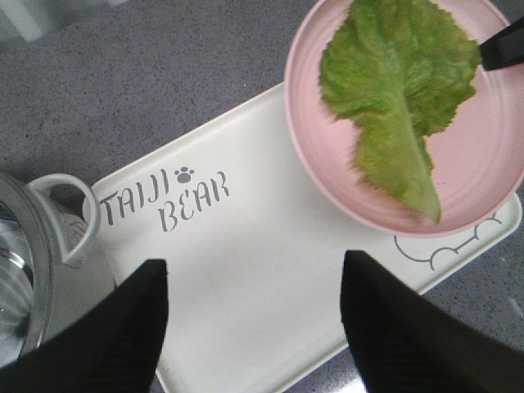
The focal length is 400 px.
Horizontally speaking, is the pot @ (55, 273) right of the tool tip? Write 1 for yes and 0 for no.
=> 0
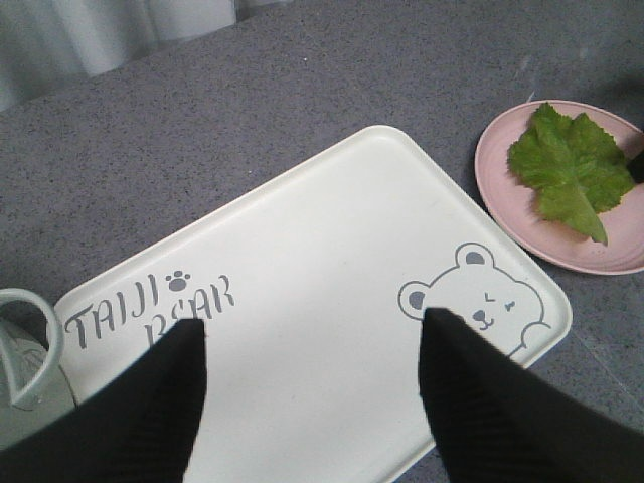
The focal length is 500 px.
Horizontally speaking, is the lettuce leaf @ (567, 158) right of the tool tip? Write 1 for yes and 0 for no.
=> 1
